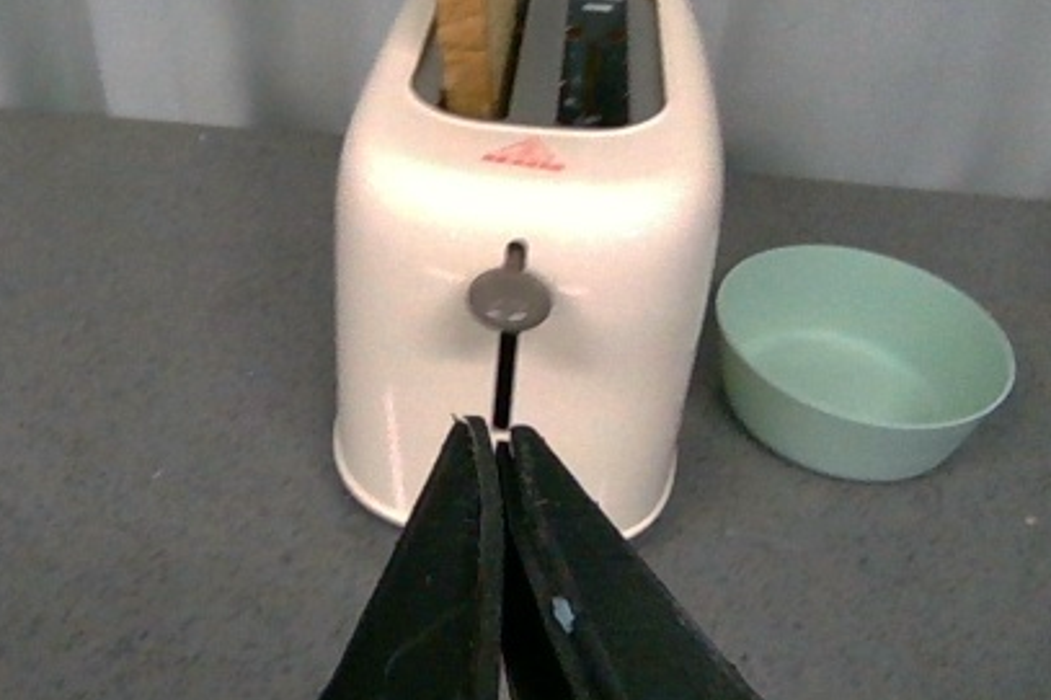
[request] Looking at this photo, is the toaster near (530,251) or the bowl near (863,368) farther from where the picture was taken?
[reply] The bowl
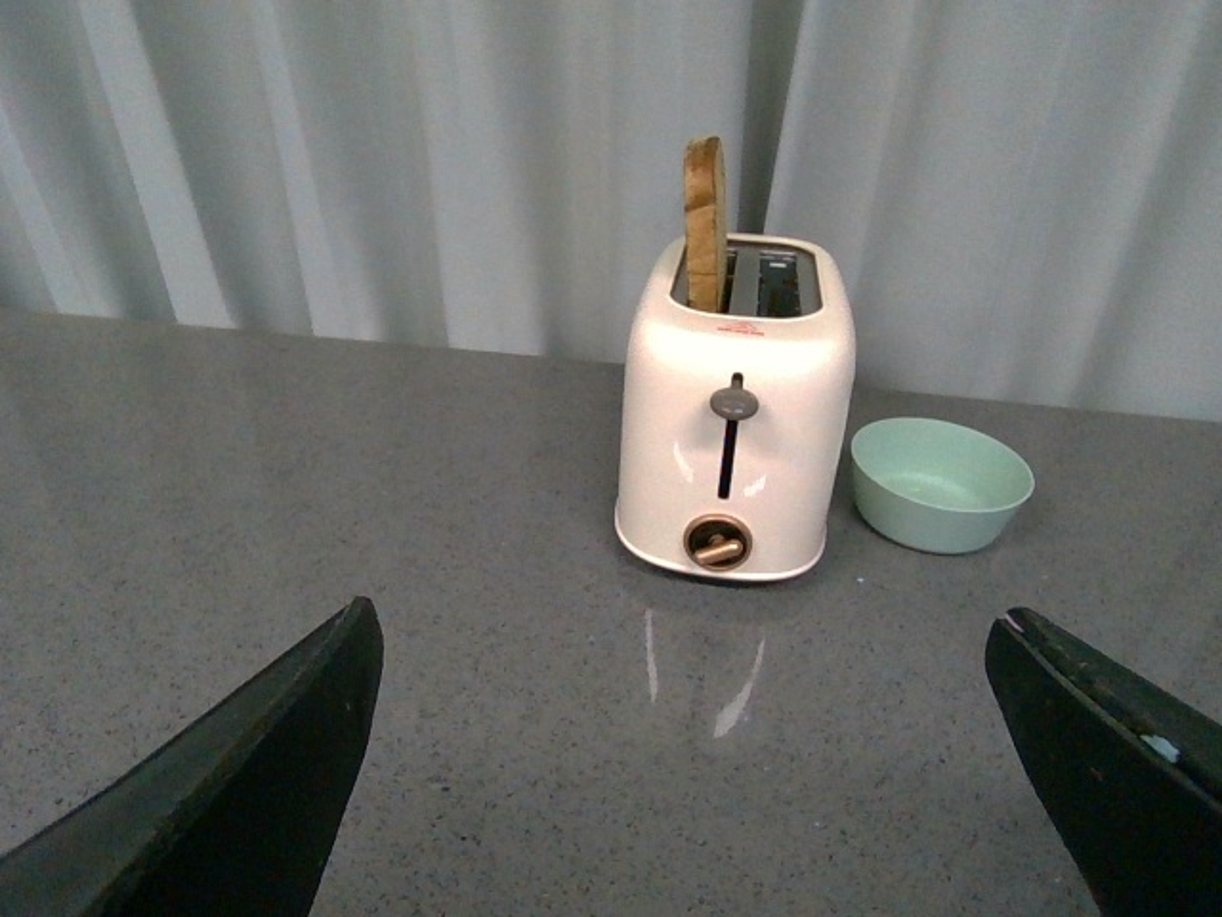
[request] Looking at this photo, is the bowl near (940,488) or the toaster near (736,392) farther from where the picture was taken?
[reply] The bowl
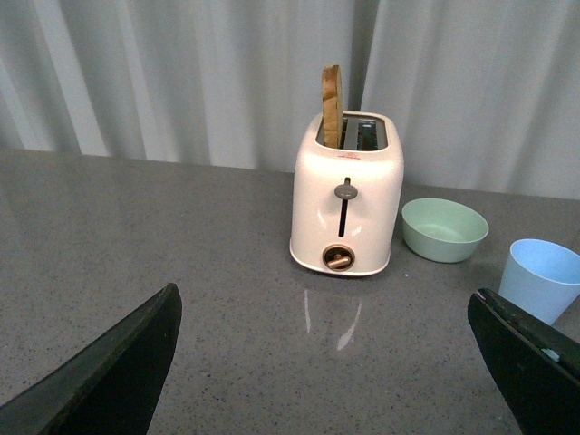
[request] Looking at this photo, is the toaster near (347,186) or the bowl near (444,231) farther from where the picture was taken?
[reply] The bowl
